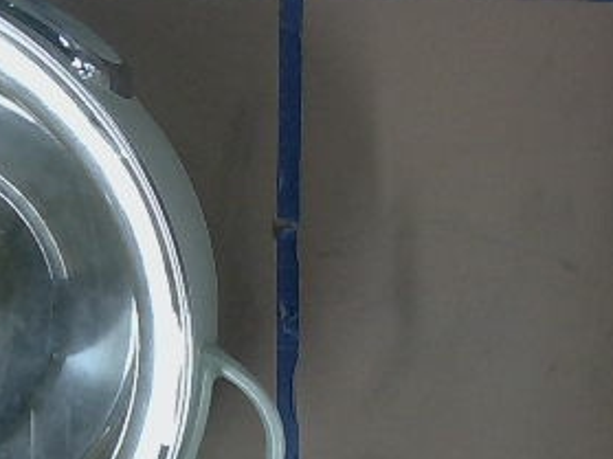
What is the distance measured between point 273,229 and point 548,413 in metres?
0.154

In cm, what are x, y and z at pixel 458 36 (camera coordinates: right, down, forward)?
(6.7, -8.4, 45.6)

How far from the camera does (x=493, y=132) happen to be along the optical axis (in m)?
0.459

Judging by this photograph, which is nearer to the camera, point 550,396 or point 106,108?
point 106,108

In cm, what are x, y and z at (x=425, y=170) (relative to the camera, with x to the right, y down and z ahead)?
(5.3, -2.6, 45.8)

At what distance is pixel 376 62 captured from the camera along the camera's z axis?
1.490ft

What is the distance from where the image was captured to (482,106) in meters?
0.458

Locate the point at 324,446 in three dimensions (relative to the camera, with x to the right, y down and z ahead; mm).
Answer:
(8, 100, 462)

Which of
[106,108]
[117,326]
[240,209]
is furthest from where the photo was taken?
[240,209]

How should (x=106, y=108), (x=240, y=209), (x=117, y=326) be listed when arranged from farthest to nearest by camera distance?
1. (x=240, y=209)
2. (x=117, y=326)
3. (x=106, y=108)

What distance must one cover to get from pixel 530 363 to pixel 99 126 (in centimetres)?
24.0

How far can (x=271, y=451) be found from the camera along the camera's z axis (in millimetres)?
340

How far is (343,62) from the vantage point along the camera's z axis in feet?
1.487

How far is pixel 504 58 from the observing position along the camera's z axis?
18.02 inches

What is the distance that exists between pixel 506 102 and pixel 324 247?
104 millimetres

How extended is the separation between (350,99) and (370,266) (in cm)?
7.4

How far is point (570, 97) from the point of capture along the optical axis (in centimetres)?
46.1

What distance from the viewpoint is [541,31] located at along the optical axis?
0.458m

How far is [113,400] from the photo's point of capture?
15.47 inches

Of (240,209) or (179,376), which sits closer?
(179,376)

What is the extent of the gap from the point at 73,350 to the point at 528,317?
20.3 cm

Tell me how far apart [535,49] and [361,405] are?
17.7cm

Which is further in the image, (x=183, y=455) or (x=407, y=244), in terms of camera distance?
(x=407, y=244)
